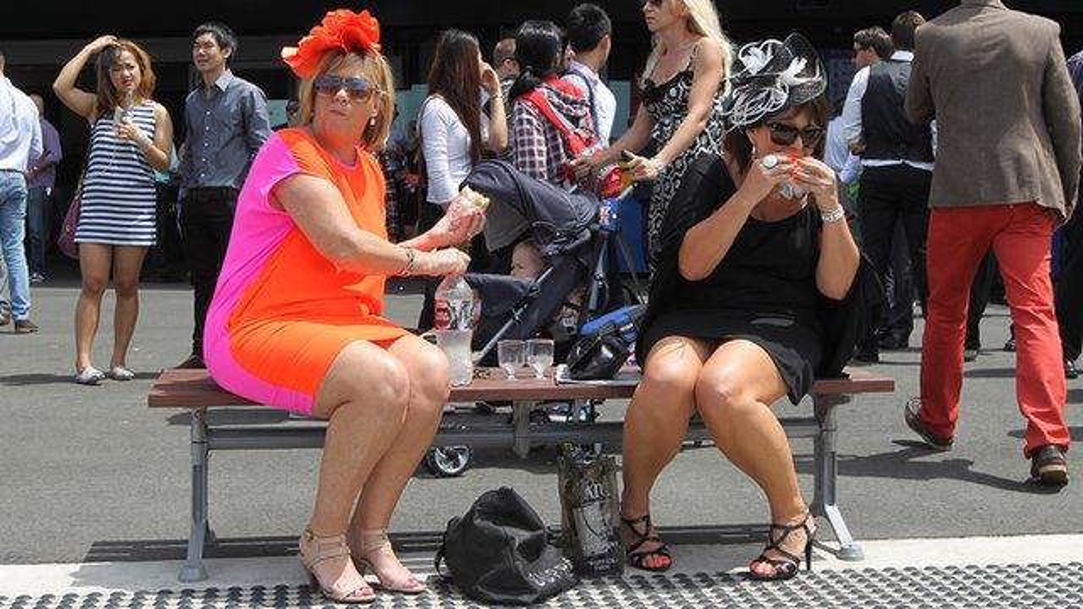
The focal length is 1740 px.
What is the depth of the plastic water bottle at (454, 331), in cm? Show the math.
Opposite edges: (456, 276), (456, 386)
Actual size ≈ 33.7 cm
Size in the image = 386 - 276 = 110 px
Distance from the camera = focal length × actual size / size in the image = 1740 × 33.7 / 110 = 533.1 cm
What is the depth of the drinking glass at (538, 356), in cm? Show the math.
Opposite edges: (540, 338), (540, 378)
Actual size ≈ 12.3 cm
Size in the image = 378 - 338 = 40 px
Distance from the camera = focal length × actual size / size in the image = 1740 × 12.3 / 40 = 535.0 cm
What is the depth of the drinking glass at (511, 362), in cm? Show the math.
Opposite edges: (511, 340), (511, 379)
Actual size ≈ 12.1 cm
Size in the image = 379 - 340 = 39 px
Distance from the camera = focal length × actual size / size in the image = 1740 × 12.1 / 39 = 539.8 cm
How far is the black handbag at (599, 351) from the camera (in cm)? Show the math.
Opposite edges: (570, 354), (630, 354)
Actual size ≈ 17.5 cm
Size in the image = 630 - 570 = 60 px
Distance from the camera = focal length × actual size / size in the image = 1740 × 17.5 / 60 = 507.5 cm
